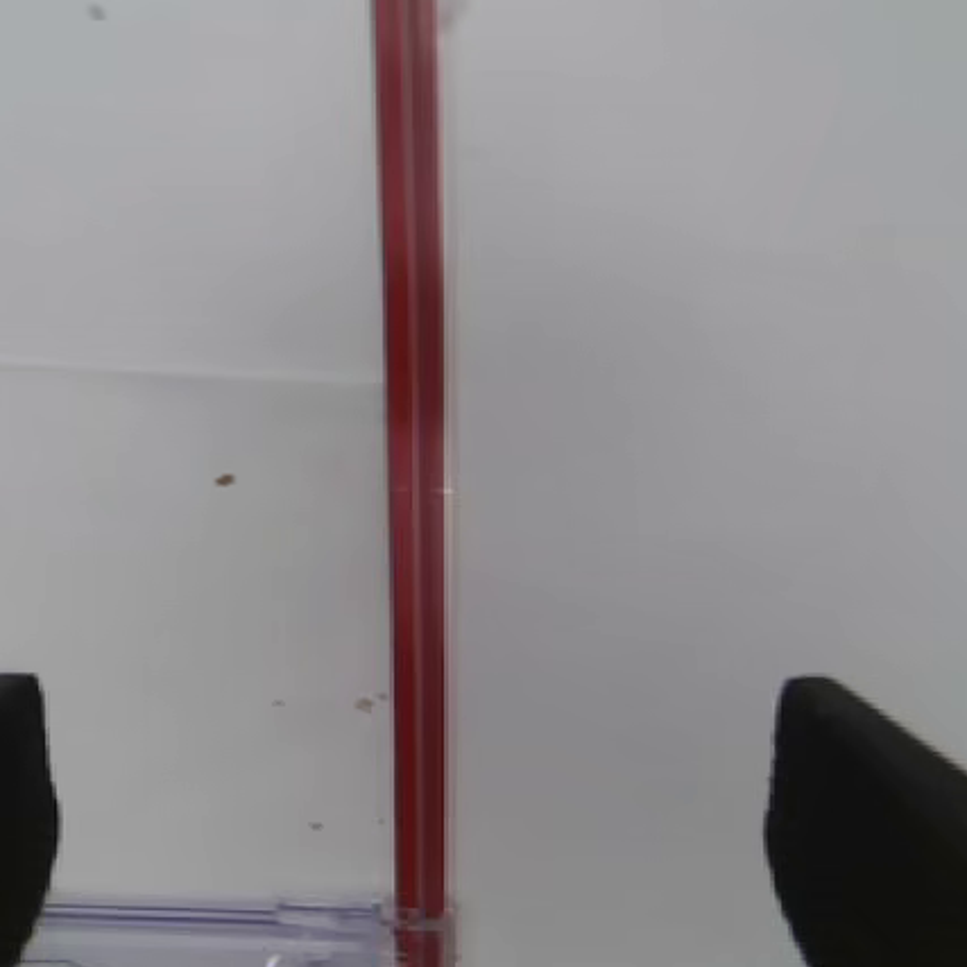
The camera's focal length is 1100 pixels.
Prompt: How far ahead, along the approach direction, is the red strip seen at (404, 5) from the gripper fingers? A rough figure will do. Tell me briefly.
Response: 9 cm.

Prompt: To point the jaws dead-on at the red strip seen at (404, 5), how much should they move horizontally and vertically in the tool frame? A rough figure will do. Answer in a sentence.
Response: I'd say 0 cm to the left and 8 cm up.

